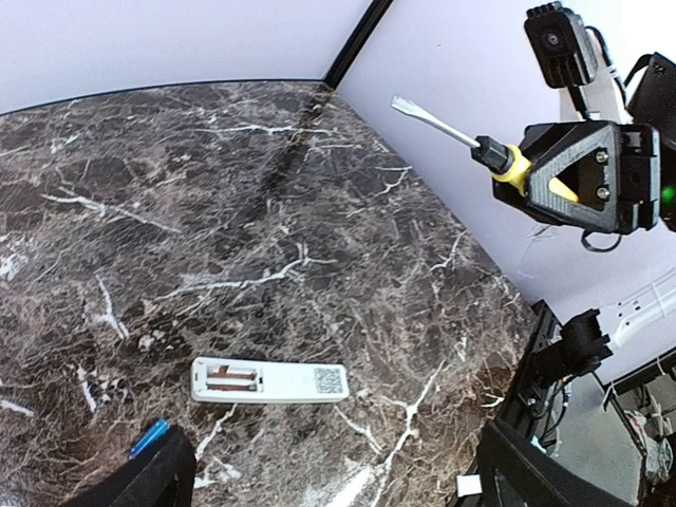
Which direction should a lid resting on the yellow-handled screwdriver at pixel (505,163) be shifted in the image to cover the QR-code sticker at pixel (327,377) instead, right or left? left
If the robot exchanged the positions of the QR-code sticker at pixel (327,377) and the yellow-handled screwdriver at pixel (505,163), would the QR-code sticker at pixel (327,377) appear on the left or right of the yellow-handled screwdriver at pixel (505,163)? right
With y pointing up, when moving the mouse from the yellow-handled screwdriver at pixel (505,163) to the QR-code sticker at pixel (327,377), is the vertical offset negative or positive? negative
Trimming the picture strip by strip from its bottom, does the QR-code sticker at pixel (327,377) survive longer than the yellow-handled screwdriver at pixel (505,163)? no
